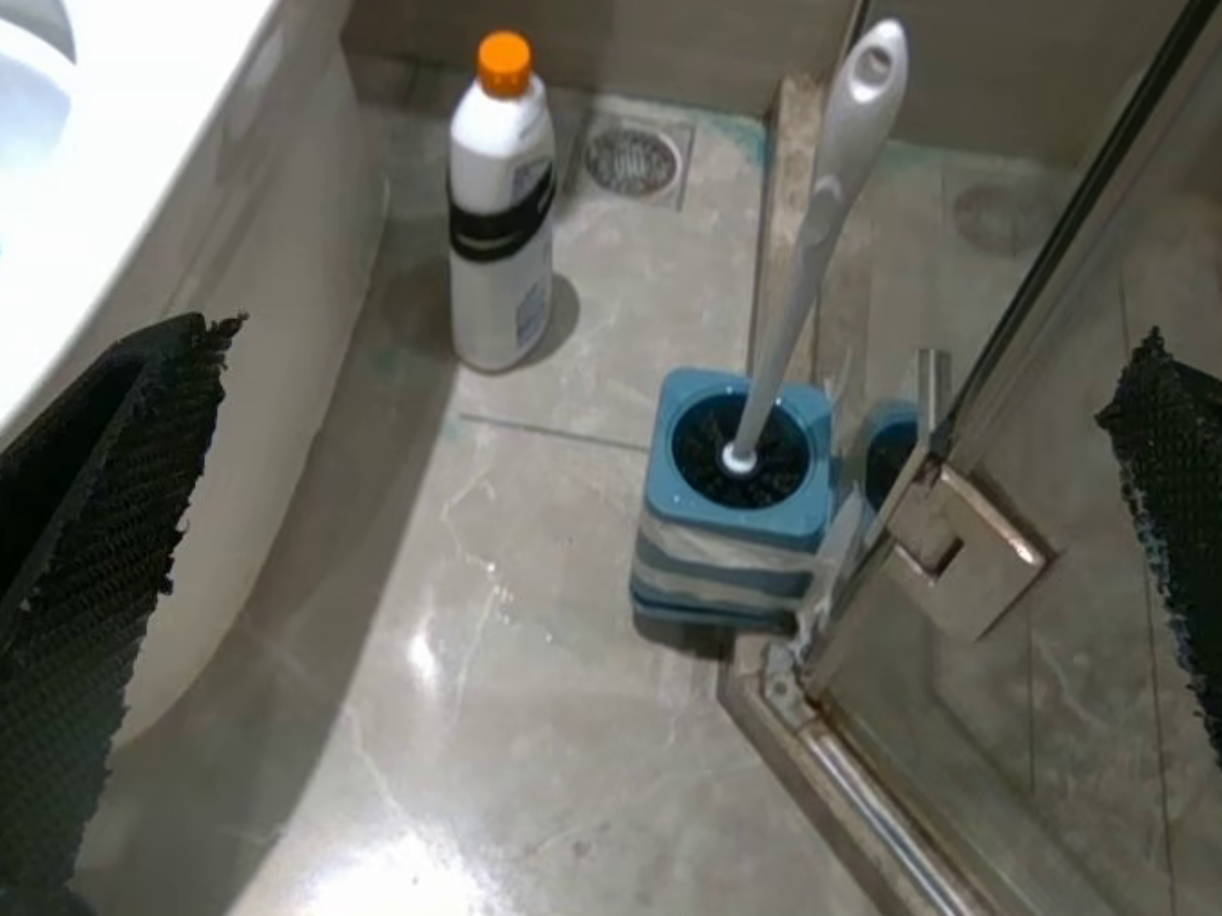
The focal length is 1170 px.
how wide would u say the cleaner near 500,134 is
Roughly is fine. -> 7 centimetres
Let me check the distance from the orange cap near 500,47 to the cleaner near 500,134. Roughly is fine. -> 5 centimetres
